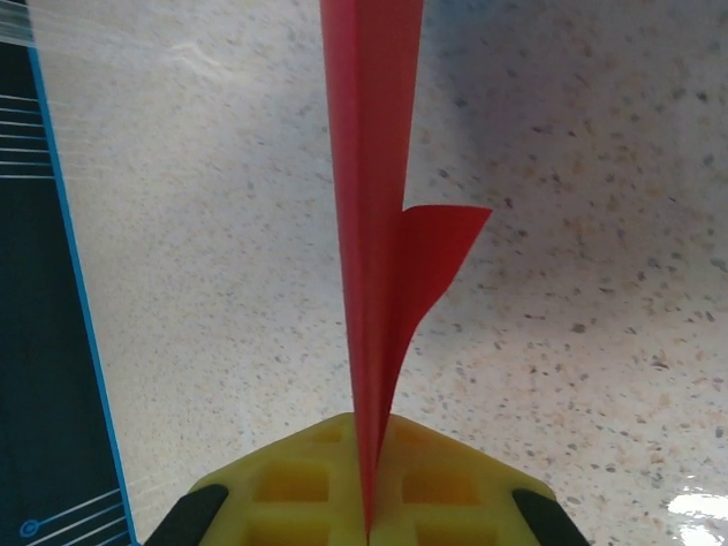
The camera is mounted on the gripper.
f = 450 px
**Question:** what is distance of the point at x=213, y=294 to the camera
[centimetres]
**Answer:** Maybe 31.7 centimetres.

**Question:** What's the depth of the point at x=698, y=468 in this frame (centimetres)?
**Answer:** Close to 12.8 centimetres.

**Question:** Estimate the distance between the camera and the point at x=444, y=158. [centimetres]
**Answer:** Maybe 17.3 centimetres.

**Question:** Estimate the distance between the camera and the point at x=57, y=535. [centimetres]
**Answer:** Roughly 53.5 centimetres from the viewpoint.

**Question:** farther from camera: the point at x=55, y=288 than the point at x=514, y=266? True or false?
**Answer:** true

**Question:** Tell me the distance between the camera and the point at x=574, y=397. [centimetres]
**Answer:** Its depth is about 15.0 centimetres.

